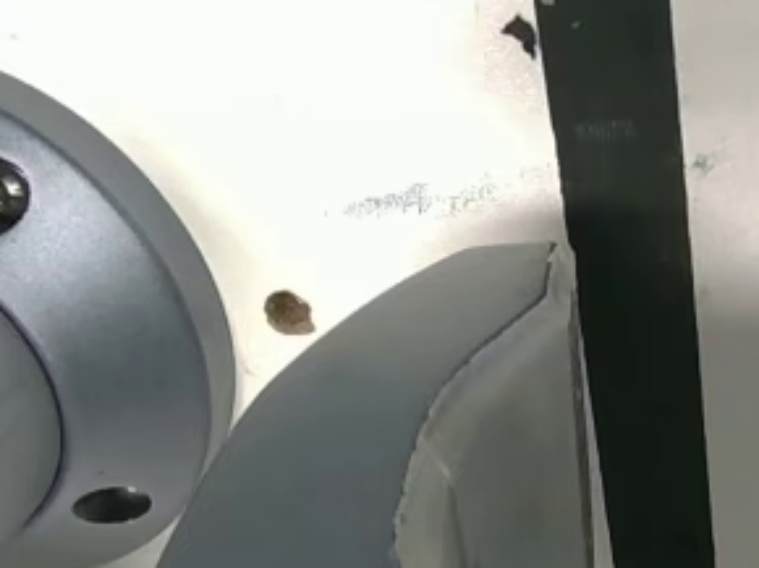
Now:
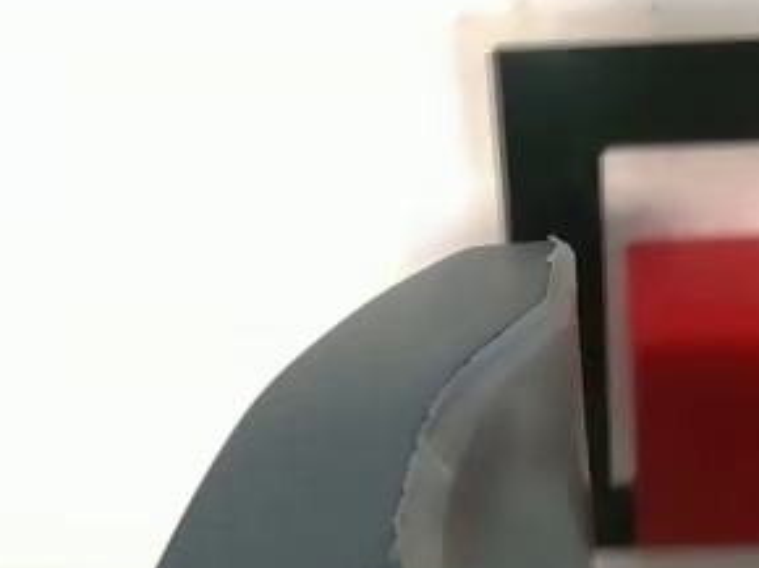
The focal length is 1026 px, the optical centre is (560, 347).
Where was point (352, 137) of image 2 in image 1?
out of view
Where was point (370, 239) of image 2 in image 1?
out of view
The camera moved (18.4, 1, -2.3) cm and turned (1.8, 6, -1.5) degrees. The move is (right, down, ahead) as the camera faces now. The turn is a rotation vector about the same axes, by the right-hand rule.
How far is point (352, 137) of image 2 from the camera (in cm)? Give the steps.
Same point in image 1: out of view, so can't triangulate
Depth ~ 17.9 cm
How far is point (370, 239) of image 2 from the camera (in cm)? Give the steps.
Same point in image 1: out of view, so can't triangulate
Depth ~ 18.8 cm
